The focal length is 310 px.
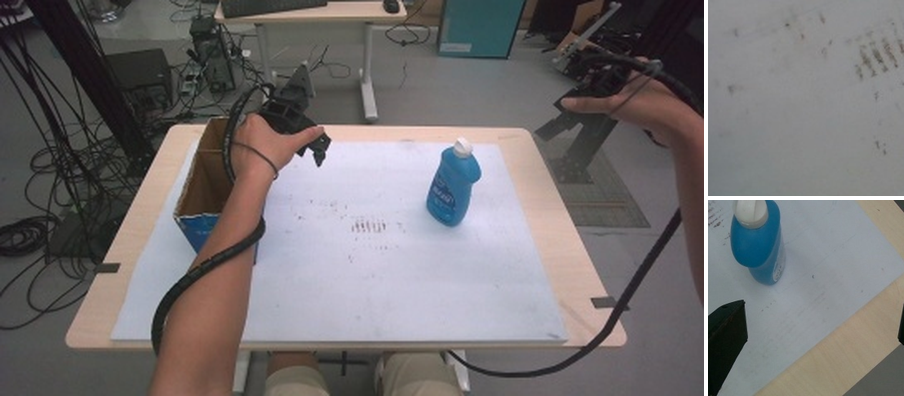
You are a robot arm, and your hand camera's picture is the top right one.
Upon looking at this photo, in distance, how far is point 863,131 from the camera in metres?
0.30

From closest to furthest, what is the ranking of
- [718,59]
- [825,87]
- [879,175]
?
[718,59], [825,87], [879,175]

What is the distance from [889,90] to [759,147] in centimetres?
12.9

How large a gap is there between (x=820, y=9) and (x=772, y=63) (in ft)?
0.21

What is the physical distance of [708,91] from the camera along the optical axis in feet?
0.87

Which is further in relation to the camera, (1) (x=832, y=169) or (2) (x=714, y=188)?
(1) (x=832, y=169)

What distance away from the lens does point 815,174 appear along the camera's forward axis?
0.30 m

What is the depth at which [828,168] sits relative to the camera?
29.9 cm

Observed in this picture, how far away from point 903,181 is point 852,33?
14.6 cm

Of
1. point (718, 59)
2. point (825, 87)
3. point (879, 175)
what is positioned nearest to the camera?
point (718, 59)

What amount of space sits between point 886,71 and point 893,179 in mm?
101

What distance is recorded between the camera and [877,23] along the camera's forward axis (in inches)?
11.60

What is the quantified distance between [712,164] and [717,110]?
0.163ft

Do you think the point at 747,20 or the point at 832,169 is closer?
the point at 747,20

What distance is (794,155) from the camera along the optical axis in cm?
29.0

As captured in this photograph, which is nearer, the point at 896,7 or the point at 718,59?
the point at 718,59

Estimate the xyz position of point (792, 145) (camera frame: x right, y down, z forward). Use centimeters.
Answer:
(-1.4, 4.3, 28.9)

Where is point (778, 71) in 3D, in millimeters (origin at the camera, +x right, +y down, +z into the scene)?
(-26, -24, 279)

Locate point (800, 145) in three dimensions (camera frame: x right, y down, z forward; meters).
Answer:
(-0.006, 0.043, 0.291)

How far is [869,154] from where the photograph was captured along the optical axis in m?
0.31

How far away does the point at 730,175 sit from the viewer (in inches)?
10.96

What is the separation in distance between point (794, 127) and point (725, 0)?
0.13 metres

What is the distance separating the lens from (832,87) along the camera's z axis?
0.956ft
